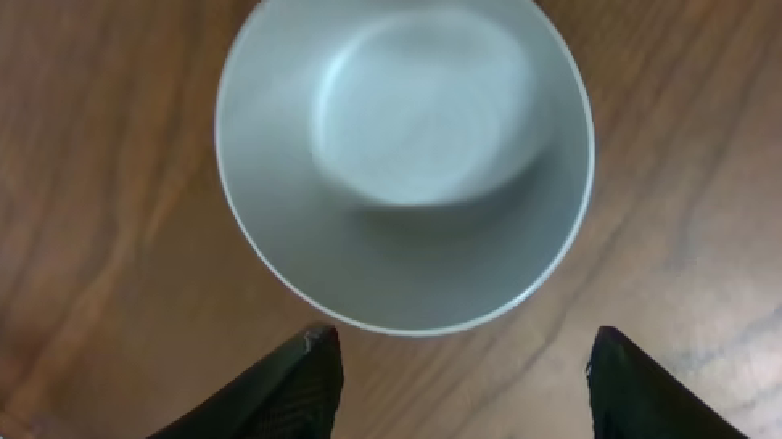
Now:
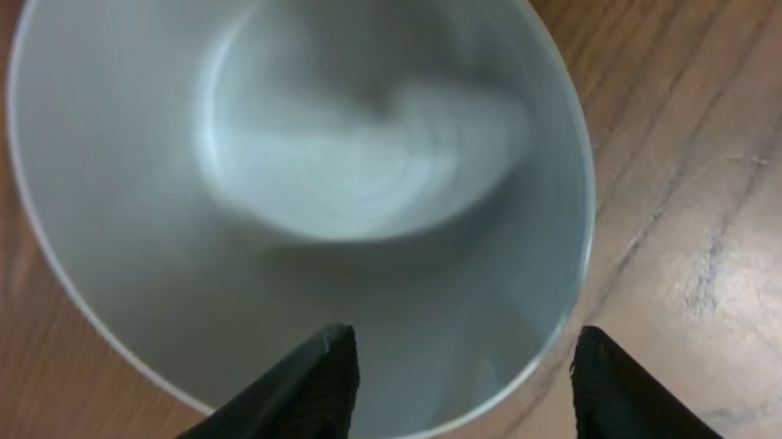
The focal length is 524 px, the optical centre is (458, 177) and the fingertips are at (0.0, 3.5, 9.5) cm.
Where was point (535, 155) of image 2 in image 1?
[555, 144]
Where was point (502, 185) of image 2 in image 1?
[530, 169]
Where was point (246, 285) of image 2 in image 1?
[336, 232]
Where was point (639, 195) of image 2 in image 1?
[628, 181]
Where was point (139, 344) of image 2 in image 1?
[269, 255]
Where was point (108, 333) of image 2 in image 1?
[251, 241]
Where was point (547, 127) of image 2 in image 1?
[565, 123]
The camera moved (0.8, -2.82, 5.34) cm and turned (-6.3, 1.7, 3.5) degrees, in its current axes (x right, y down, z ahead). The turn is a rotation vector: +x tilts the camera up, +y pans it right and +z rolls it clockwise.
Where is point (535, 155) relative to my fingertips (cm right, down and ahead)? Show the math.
Same point in image 1: (555, 144)
Lens distortion: small
Corrected for the turn = (555, 144) rotated by (6.3, -1.7, -3.5) degrees = (536, 80)
Shift in y = 80 - 155 = -75 px
Pixels from centre = 80 - 177 = -97 px
Depth = (focal length · move down - pixels from centre · move ahead) / shift = (524 · (-2.82) - (-97) · 5.34) / (-75) = (-1477.68 - (-517.98)) / (-75) = -959.7 / (-75) = 12.8 cm
Right of the camera = (x - centre x) · depth / focal length = (535 - 458) · 12.8 / 524 = 1.9 cm
Down from the camera = (y - centre y) · depth / focal length = (155 - 177) · 12.8 / 524 = -0.5 cm
From the fingertips = (right, down, depth) - fingertips = (1.9, -0.5, 12.8) - (0.0, 3.5, 9.5) = (1.9, -4.0, 3.3) cm
Between the fingers? no
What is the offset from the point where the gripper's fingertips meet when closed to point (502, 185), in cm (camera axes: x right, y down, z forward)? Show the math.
Same point in image 1: (530, 169)
Lens distortion: small
Corrected for the turn = (530, 169) rotated by (6.3, -1.7, -3.5) degrees = (512, 107)
Shift in y = 107 - 185 = -78 px
Pixels from centre = 107 - 177 = -70 px
Depth = (focal length · move down - pixels from centre · move ahead) / shift = (524 · (-2.82) - (-70) · 5.34) / (-78) = (-1477.68 - (-373.8)) / (-78) = -1103.88 / (-78) = 14.2 cm
Right of the camera = (x - centre x) · depth / focal length = (502 - 458) · 14.2 / 524 = 1.2 cm
Down from the camera = (y - centre y) · depth / focal length = (185 - 177) · 14.2 / 524 = 0.2 cm
From the fingertips = (right, down, depth) - fingertips = (1.2, 0.2, 14.2) - (0.0, 3.5, 9.5) = (1.2, -3.3, 4.7) cm
Between the fingers? no
